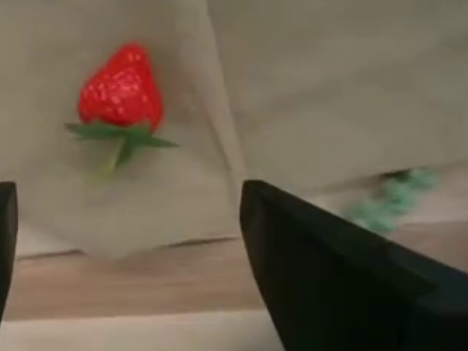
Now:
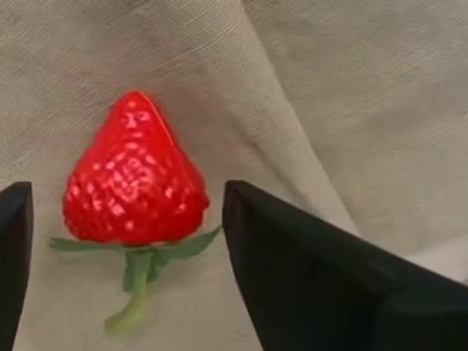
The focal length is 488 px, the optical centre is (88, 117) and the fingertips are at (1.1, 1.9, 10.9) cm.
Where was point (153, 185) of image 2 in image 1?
[137, 93]
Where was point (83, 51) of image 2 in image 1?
[112, 11]
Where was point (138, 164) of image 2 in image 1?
[131, 79]
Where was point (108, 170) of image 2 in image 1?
[113, 79]
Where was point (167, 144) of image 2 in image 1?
[147, 76]
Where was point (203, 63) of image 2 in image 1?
[178, 37]
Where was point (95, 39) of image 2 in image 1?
[120, 6]
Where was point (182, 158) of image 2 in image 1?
[152, 80]
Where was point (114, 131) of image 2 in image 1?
[120, 60]
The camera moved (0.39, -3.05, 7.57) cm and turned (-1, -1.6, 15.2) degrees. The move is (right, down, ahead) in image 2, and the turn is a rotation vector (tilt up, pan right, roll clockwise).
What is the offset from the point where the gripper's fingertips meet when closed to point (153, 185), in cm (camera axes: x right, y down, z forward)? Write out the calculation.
Match in image 1: (137, 93)
Lens distortion: small
Corrected for the turn = (137, 93) rotated by (1, 1.6, -15.2) degrees = (142, 71)
Parallax in y = 71 − 185 = -114 px
Pixels from centre = 71 − 117 = -46 px
Depth = (focal length × move down − pixels from centre × move ahead) / parallax = (488 × (-3.05) − (-46) × 7.57) / (-114) = (-1488.4 − (-348.22)) / (-114) = -1140.18 / (-114) = 10.0 cm
Right of the camera = (x − centre x) × depth / focal length = (153 − 88) × 10.0 / 488 = 1.3 cm
Down from the camera = (y − centre y) × depth / focal length = (185 − 117) × 10.0 / 488 = 1.4 cm
Offset = (right, down, depth) − fingertips = (1.3, 1.4, 10.0) − (1.1, 1.9, 10.9) = (0.2, -0.5, -0.9) cm
Between the fingers? yes
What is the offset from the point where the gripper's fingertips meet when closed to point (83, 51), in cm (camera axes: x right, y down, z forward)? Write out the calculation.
Match in image 1: (112, 11)
Lens distortion: small
Corrected for the turn = (112, 11) rotated by (1, 1.6, -15.2) degrees = (96, -2)
Parallax in y = -2 − 51 = -53 px
Pixels from centre = -2 − 117 = -119 px
Depth = (focal length × move down − pixels from centre × move ahead) / parallax = (488 × (-3.05) − (-119) × 7.57) / (-53) = (-1488.4 − (-900.83)) / (-53) = -587.57 / (-53) = 11.1 cm
Right of the camera = (x − centre x) × depth / focal length = (83 − 88) × 11.1 / 488 = -0.1 cm
Down from the camera = (y − centre y) × depth / focal length = (51 − 117) × 11.1 / 488 = -1.5 cm
Offset = (right, down, depth) − fingertips = (-0.1, -1.5, 11.1) − (1.1, 1.9, 10.9) = (-1.2, -3.4, 0.2) cm
Between the fingers? no
